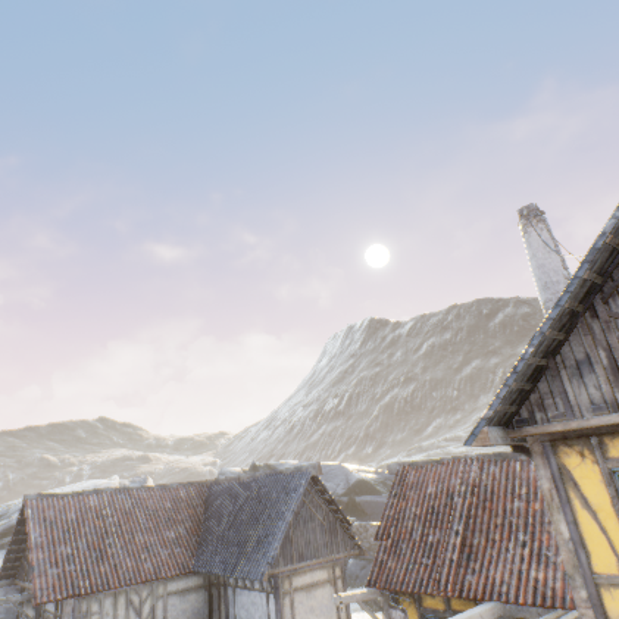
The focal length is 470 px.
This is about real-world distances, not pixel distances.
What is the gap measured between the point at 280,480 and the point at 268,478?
0.87 meters

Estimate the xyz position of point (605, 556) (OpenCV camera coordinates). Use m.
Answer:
(4.07, 3.37, 7.28)

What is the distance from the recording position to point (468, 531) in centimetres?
1286

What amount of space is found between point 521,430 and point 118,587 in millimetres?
14920

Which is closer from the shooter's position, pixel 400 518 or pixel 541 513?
pixel 541 513

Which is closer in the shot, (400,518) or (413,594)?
(413,594)

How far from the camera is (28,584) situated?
1767 cm

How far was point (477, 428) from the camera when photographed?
786 cm

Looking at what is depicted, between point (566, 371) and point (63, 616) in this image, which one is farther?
point (63, 616)

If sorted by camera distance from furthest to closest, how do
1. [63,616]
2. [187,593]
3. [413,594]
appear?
[187,593] → [63,616] → [413,594]

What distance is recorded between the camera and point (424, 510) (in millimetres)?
14088

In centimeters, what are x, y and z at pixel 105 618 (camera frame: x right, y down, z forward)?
(-675, 992, 1612)

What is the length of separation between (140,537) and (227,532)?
10.8ft

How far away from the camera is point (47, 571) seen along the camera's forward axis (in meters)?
15.8

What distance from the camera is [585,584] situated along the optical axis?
24.2 feet

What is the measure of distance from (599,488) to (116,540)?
1659cm

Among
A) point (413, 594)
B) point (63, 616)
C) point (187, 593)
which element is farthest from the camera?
point (187, 593)

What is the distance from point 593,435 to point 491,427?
1372 mm

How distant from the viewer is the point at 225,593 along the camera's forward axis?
1810cm

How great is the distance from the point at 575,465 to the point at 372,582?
25.7ft

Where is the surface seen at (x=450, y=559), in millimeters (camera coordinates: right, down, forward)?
(3307, 5887, 12302)

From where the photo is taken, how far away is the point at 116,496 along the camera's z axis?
19.8m

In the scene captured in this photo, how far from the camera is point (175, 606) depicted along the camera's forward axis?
1773 cm
